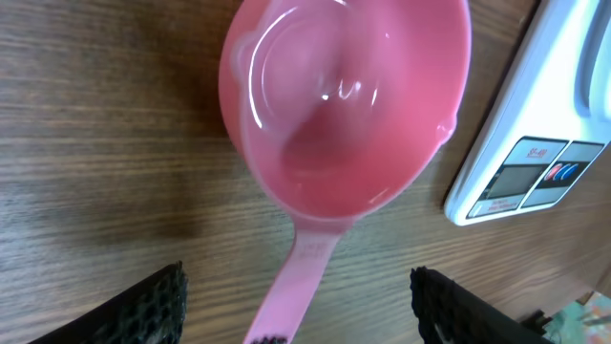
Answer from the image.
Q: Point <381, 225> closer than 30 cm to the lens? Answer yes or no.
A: yes
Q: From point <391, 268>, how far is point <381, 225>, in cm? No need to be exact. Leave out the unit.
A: 4
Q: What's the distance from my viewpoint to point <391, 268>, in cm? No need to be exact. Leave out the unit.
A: 20
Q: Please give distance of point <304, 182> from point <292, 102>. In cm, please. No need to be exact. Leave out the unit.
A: 3
